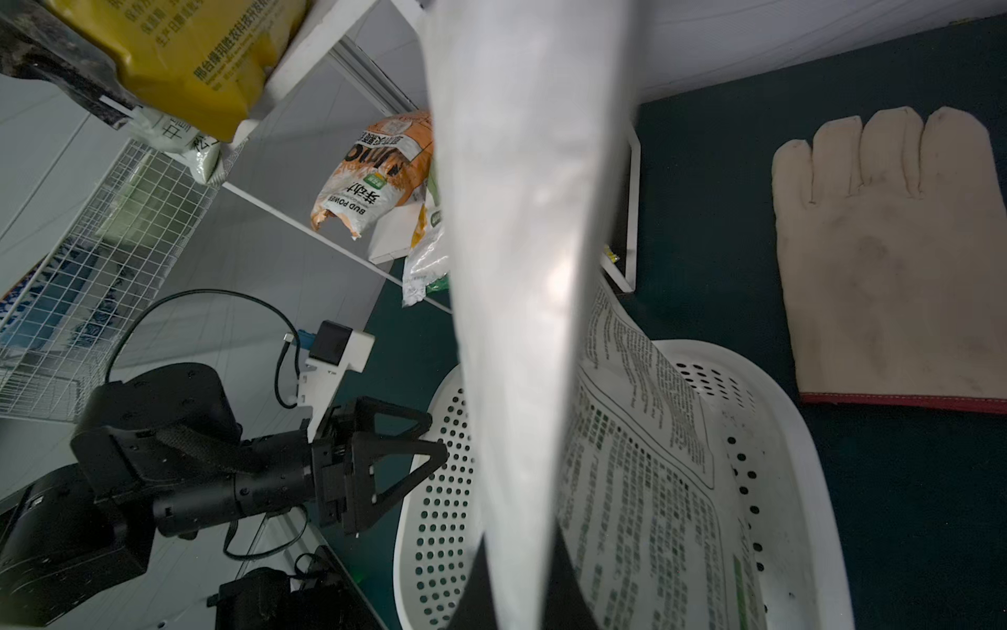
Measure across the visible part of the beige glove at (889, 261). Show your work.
Actual span ≈ 24.6 cm
Edge pixels: (889, 109), (889, 403)
Span in the image = 403 - 109 = 294 px
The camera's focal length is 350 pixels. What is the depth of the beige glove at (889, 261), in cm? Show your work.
Distance from the camera = focal length · actual span / span in the image = 350 · 24.6 / 294 = 29.3 cm
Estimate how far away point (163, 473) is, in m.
0.249
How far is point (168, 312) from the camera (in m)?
0.546
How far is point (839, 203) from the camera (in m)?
0.311
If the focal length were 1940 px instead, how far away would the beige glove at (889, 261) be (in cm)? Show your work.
Distance from the camera = focal length · actual span / span in the image = 1940 · 24.6 / 294 = 162.3 cm
